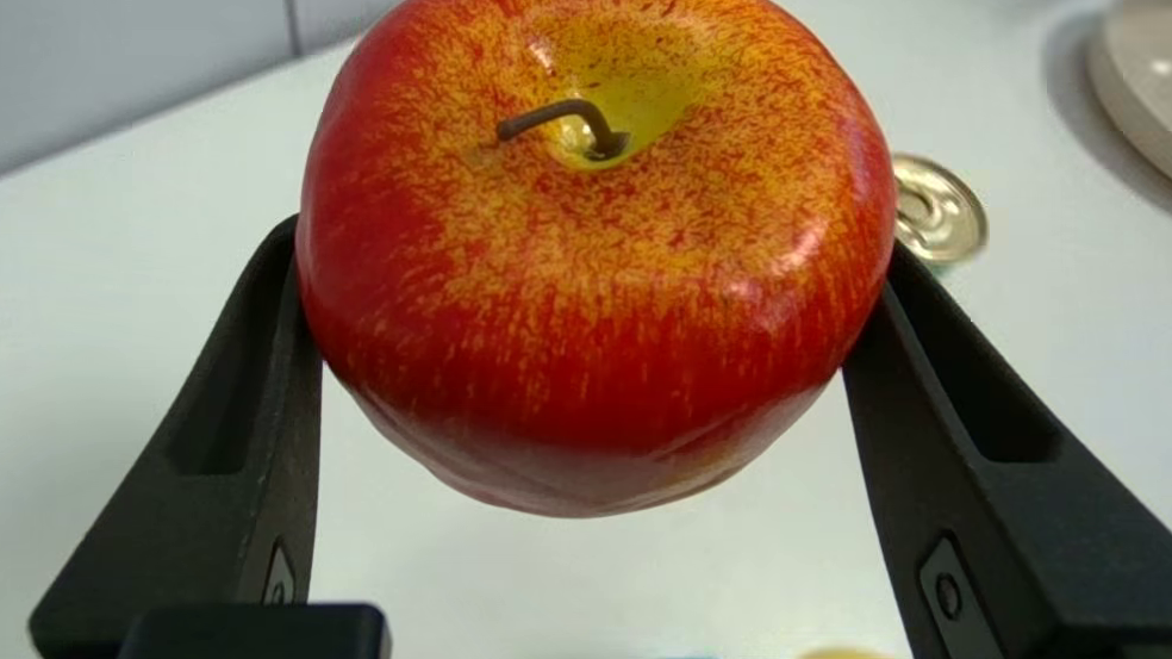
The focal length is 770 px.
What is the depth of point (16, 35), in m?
0.331
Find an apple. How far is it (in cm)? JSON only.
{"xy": [594, 232], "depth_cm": 7.7}
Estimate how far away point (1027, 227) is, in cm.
42.9
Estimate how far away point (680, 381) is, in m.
0.073
